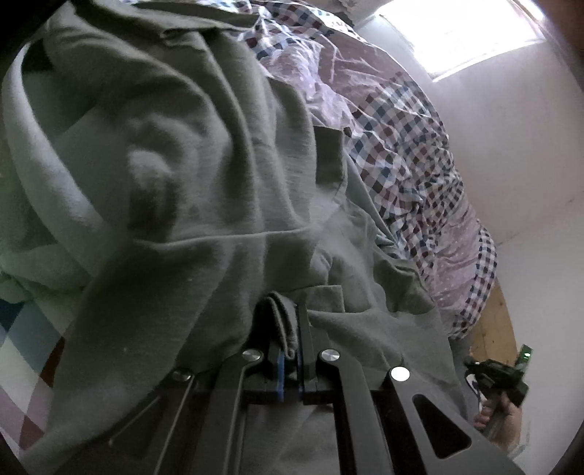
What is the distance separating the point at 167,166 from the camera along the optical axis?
0.170 ft

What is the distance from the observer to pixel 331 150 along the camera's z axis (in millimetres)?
189

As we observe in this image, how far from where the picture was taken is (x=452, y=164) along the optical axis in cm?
66.2

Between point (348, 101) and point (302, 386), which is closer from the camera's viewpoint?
point (302, 386)

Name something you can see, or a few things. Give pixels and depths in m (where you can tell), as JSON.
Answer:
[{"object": "bright window", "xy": [460, 33]}, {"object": "grey garment", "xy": [204, 175], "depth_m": 0.063}]

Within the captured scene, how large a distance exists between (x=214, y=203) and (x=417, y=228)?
662 mm

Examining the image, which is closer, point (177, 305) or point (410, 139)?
point (177, 305)

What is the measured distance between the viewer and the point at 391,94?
478 millimetres

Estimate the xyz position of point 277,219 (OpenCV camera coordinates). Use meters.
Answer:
(-0.004, -0.015, 0.095)

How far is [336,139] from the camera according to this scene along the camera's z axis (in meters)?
0.188

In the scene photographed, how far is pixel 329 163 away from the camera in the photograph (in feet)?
0.622

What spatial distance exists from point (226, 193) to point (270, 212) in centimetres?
2.5

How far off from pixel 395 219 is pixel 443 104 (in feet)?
2.686

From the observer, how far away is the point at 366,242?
0.904 feet

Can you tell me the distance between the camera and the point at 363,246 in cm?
26.7

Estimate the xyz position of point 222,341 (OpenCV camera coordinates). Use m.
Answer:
(-0.023, 0.031, 0.073)

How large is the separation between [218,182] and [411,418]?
3.71 inches

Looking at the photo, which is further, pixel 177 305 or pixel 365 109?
pixel 365 109
